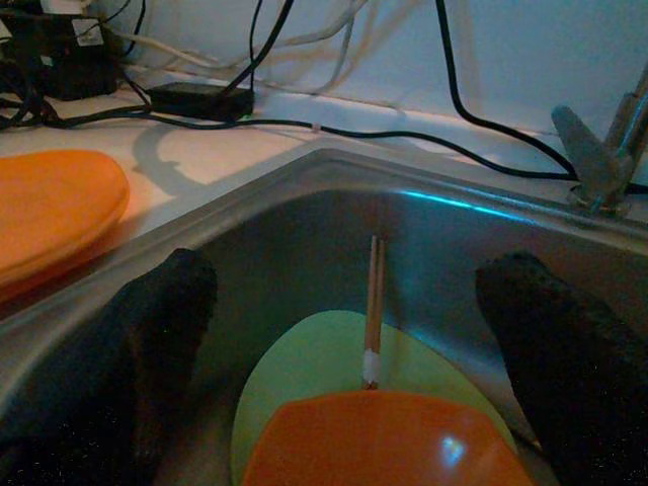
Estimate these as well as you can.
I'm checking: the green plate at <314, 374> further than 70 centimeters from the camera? no
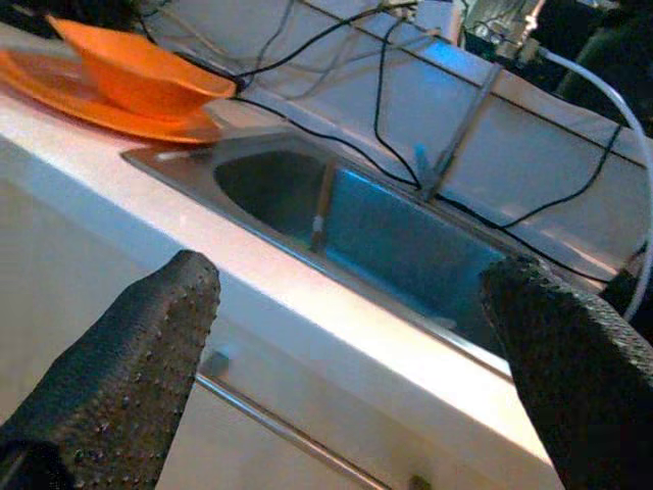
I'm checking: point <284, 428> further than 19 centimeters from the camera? yes
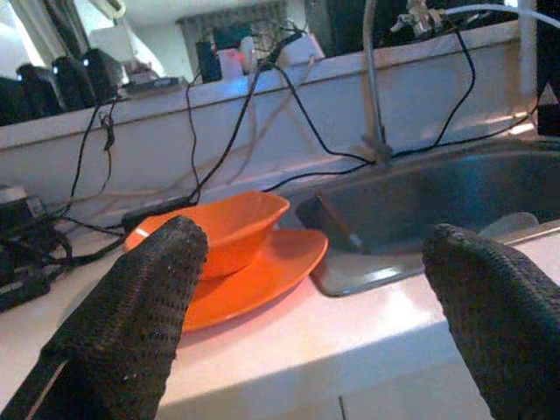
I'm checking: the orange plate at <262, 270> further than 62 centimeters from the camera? no
